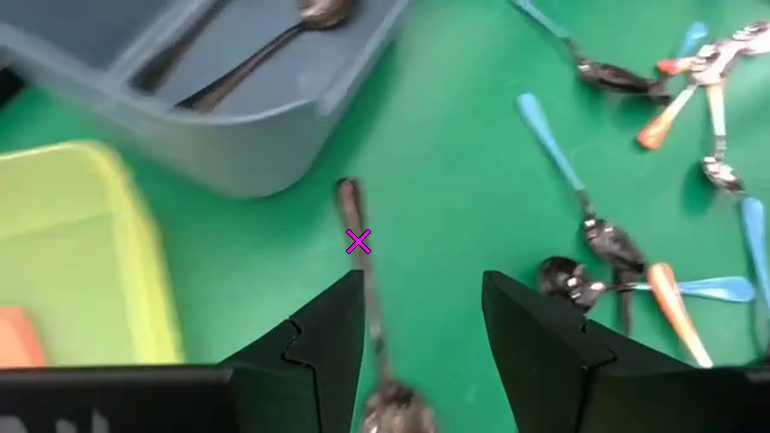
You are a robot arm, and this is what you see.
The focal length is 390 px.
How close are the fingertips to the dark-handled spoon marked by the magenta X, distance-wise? 15.3 centimeters.
